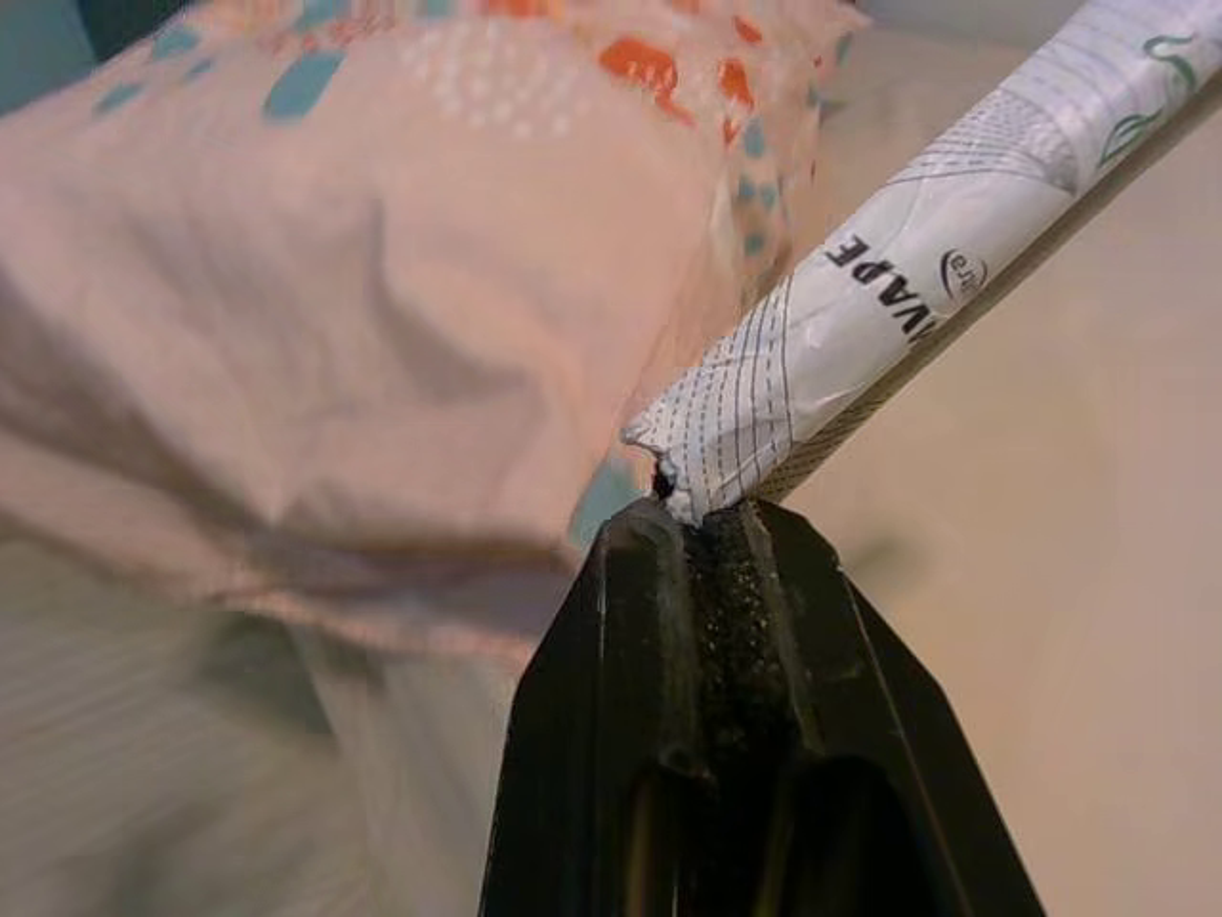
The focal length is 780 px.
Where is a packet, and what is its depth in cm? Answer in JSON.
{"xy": [917, 287], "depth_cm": 8.6}
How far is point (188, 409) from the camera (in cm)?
25.5
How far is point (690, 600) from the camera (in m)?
0.07
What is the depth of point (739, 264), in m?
0.29
